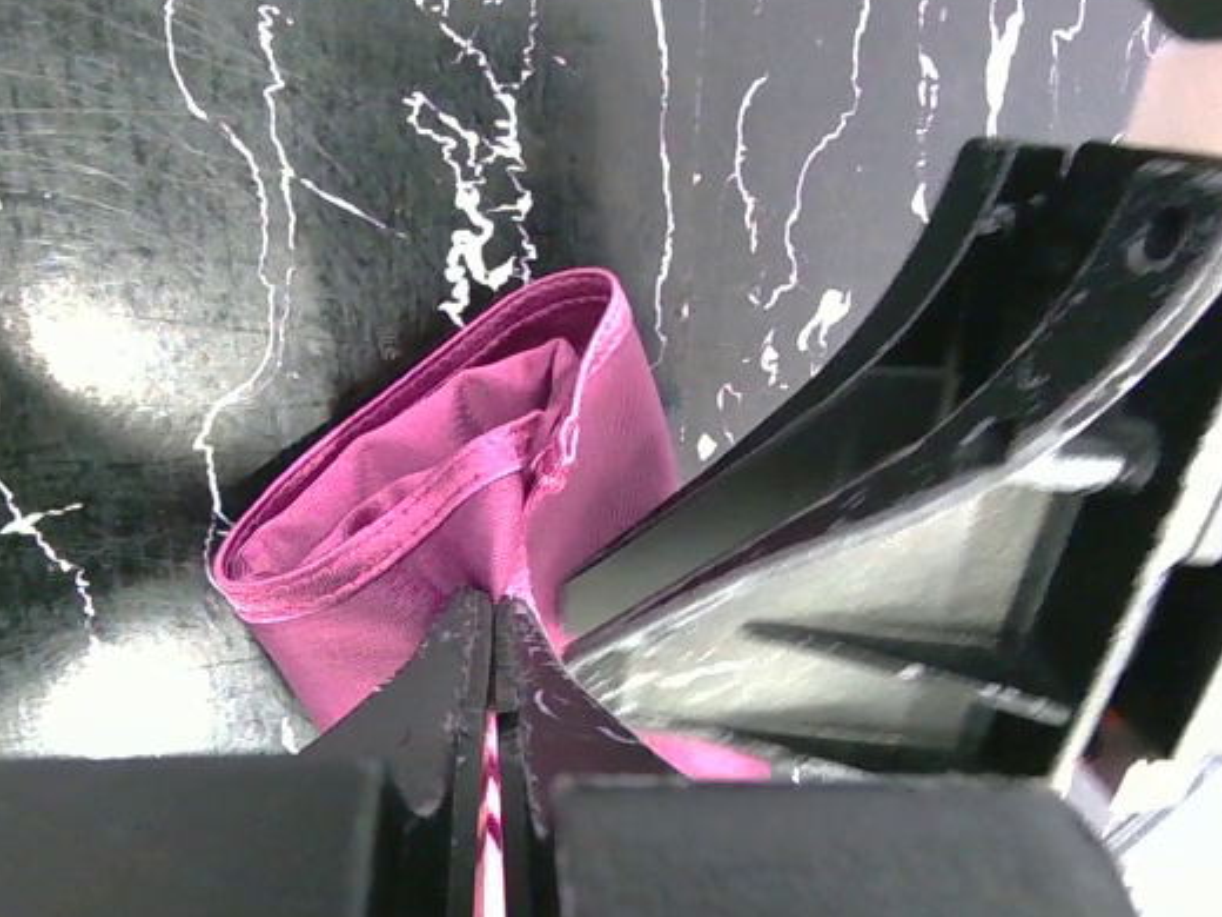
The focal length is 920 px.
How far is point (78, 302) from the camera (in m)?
0.141
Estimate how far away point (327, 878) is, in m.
0.043
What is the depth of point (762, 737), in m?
0.158
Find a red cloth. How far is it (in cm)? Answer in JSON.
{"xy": [515, 454], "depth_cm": 14.6}
